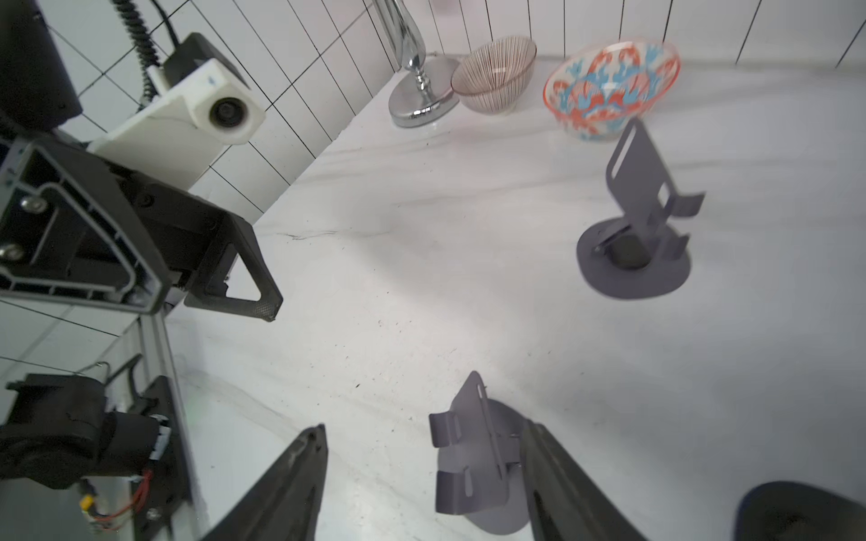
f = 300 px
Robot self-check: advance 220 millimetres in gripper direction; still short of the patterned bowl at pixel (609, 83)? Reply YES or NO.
YES.
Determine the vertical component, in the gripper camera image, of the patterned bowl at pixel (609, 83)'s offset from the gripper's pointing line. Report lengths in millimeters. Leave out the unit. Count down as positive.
-113
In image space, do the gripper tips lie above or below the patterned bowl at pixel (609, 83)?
Below.
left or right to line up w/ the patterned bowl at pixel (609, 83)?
right
